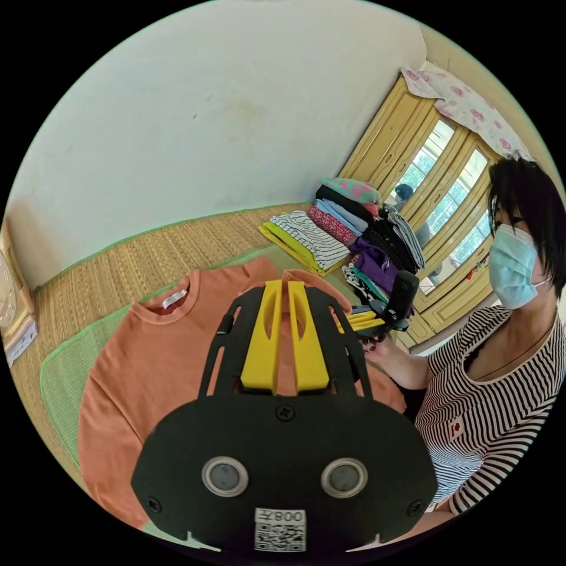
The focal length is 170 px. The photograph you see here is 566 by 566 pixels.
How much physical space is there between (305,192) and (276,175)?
1.467ft

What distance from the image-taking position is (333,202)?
106.0cm

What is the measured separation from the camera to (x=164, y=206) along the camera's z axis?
0.507m

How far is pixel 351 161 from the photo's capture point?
1232mm

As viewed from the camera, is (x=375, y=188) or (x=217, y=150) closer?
(x=217, y=150)

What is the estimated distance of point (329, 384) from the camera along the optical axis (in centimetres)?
6.3

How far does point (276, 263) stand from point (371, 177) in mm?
1308

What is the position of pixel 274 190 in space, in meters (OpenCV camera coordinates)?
(-0.073, -0.632, 0.954)

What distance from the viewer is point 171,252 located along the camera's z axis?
1.695 feet

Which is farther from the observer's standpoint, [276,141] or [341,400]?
[276,141]

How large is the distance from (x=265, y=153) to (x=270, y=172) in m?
0.140

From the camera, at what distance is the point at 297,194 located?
117.8 centimetres

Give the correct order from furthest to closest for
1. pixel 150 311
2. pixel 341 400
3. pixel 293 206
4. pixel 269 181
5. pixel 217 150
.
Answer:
pixel 293 206 → pixel 269 181 → pixel 217 150 → pixel 150 311 → pixel 341 400

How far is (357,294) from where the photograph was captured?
0.850 m

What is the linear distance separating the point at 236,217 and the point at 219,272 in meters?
0.421

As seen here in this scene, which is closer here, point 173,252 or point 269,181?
point 173,252

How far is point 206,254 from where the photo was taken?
0.588 metres

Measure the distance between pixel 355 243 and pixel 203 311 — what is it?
0.982m

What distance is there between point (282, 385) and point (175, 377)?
276mm

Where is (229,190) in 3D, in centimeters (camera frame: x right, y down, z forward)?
(-27.9, -48.7, 70.9)

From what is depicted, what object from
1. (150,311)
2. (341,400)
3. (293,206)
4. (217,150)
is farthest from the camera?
(293,206)

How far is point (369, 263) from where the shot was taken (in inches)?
31.51

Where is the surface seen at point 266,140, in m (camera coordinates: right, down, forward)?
(-0.095, -0.716, 0.608)
